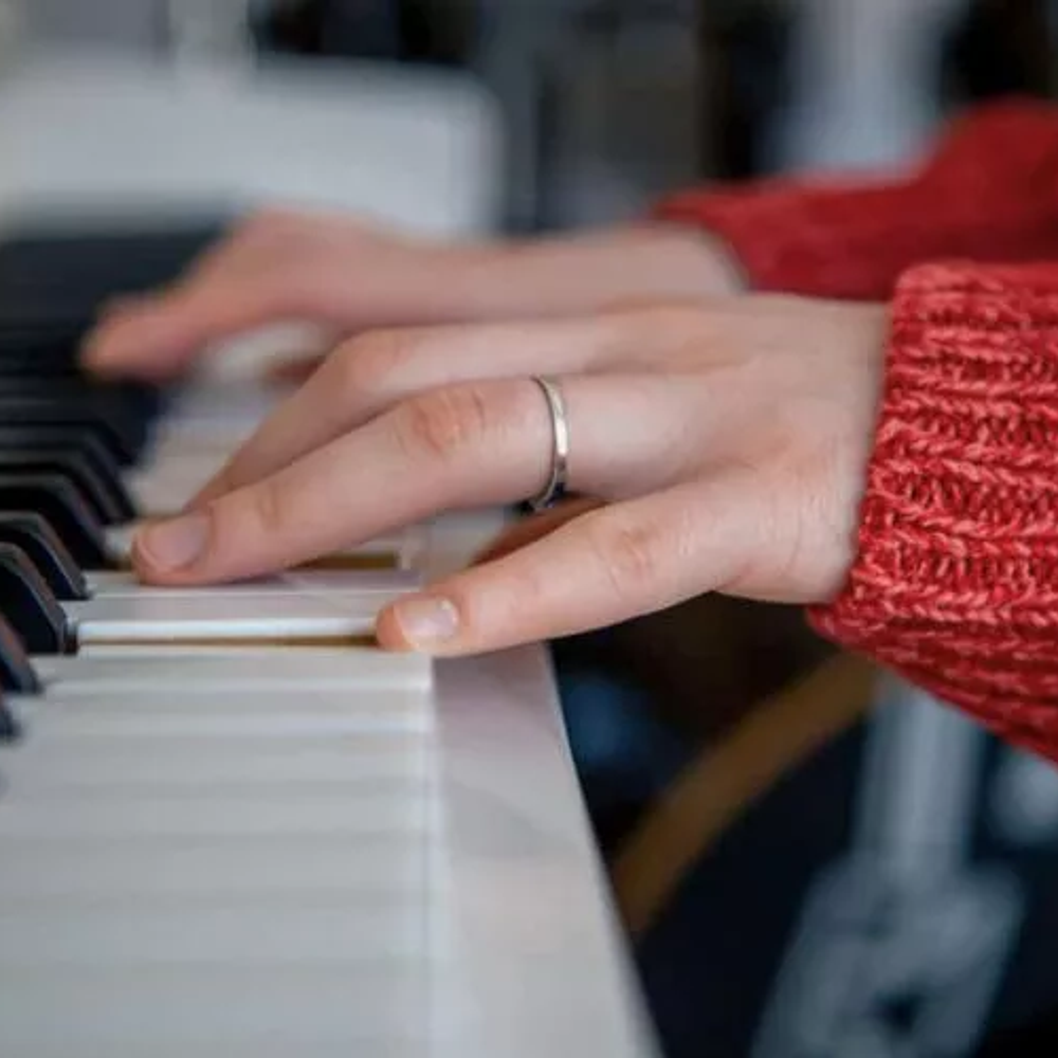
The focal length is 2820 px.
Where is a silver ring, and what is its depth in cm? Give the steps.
Location: (557, 445)
Edges: (549, 506), (555, 384)
Apparent span = √((555 - 549)² + (506 - 384)²) = 122 px
Actual span ≈ 1.8 cm
Distance = focal length · actual span / apparent span = 2820 · 1.8 / 122 = 41.6 cm
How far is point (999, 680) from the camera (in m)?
0.424
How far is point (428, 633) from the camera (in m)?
0.387
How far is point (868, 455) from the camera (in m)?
0.415
